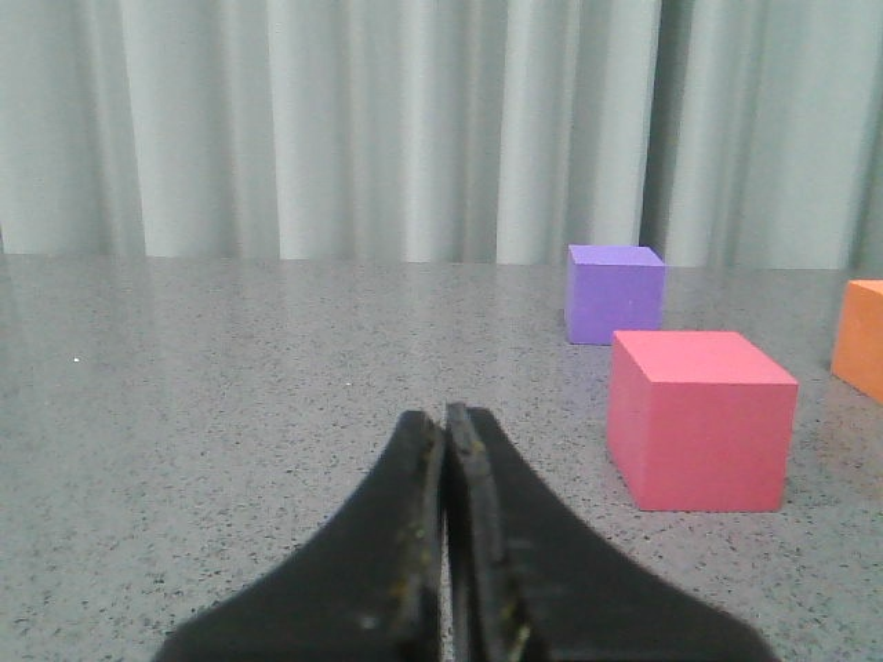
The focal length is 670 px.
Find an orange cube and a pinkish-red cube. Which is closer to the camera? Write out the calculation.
Orange cube: pixel (857, 364), depth: about 41.5 cm
Pinkish-red cube: pixel (700, 414), depth: about 27.8 cm
Comparison: 27.8 < 41.5
Answer: pinkish-red cube
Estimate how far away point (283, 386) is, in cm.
41.0
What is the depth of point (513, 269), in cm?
68.7
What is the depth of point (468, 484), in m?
0.094
